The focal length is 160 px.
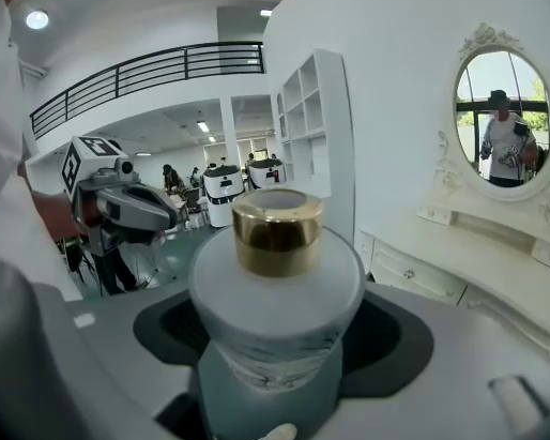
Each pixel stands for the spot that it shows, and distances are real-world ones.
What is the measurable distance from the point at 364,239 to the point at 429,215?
0.396 m

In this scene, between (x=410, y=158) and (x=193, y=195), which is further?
(x=193, y=195)

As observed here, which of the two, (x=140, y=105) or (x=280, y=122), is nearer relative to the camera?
(x=280, y=122)

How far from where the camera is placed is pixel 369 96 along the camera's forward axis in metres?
0.908

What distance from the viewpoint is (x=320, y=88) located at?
3.343ft

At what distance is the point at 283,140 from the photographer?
2.021 meters

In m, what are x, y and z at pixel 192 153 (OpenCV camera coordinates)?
(-3.014, -2.338, 5.177)

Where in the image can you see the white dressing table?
(493, 276)

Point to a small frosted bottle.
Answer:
(277, 287)

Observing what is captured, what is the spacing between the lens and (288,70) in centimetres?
184.9

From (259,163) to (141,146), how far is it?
5.103 metres

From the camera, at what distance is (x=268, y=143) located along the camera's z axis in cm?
541.0

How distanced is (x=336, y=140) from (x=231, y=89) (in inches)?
112.89

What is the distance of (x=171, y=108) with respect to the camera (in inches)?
103.46

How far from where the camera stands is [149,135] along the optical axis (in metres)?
4.167

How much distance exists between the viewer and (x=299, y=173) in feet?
6.547

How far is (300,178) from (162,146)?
5457mm

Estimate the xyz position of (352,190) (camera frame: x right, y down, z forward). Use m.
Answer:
(0.717, -0.268, 1.384)

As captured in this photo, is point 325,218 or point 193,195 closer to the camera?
point 325,218
